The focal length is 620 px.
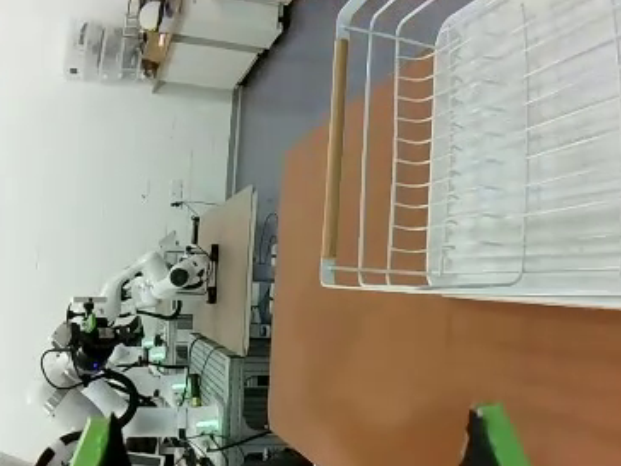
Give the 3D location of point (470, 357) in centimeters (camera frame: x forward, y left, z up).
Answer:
(61.5, -16.5, -12.7)

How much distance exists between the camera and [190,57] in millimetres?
5193

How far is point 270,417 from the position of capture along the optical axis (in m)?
1.228

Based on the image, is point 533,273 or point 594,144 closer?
point 594,144

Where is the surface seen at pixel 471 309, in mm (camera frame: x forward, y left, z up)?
(626, -168, -79)

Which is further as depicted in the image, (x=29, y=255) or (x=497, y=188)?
(x=29, y=255)

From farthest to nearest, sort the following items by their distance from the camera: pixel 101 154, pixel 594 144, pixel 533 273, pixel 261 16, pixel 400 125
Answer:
pixel 101 154
pixel 261 16
pixel 400 125
pixel 533 273
pixel 594 144

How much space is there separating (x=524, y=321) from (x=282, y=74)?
468.6cm

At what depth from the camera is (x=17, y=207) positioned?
4.997 metres

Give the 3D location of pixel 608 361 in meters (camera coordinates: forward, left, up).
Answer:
(0.439, -0.234, -0.098)

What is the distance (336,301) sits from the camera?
3.197ft

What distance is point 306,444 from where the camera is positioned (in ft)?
3.340

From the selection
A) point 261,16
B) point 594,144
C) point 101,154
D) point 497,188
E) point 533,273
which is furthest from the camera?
point 101,154

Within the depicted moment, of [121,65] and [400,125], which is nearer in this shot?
[400,125]

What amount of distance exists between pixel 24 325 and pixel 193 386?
305.6 cm

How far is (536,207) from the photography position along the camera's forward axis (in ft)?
1.769

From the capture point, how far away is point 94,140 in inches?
207.17

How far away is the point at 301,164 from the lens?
1222mm

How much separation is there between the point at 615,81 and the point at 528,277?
19.2cm

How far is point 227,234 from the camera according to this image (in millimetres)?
2592

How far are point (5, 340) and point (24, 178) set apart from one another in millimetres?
1437

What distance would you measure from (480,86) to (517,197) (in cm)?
14.4

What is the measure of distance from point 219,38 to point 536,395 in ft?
16.077
